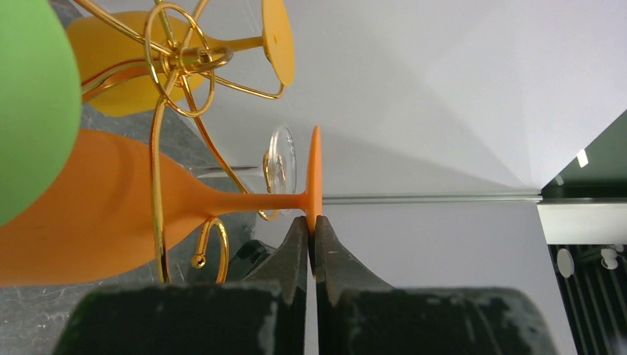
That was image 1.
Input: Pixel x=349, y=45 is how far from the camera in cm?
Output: 54.5cm
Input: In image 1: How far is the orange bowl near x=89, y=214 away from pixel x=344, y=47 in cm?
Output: 50.8cm
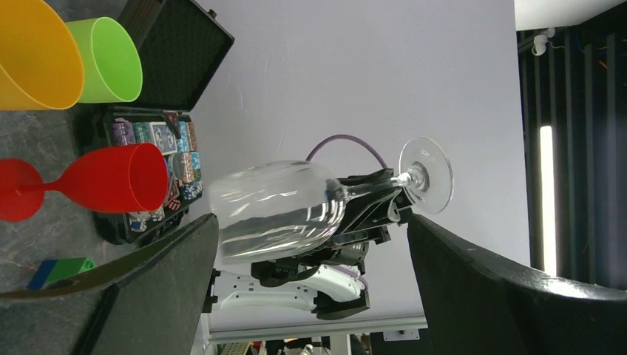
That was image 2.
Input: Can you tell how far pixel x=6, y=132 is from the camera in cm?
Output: 37.3cm
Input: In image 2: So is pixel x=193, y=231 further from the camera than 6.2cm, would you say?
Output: Yes
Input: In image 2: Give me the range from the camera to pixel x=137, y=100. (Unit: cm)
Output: 55.9cm
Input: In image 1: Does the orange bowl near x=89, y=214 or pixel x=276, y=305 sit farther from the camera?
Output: The orange bowl near x=89, y=214
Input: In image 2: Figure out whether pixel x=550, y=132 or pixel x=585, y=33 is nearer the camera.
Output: Pixel x=585, y=33
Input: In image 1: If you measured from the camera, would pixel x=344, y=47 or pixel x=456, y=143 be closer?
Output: Pixel x=344, y=47
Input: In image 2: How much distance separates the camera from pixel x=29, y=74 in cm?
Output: 26.2cm
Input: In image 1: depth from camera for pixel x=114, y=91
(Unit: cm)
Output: 24.9cm
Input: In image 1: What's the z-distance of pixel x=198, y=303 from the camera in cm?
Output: 3.2cm
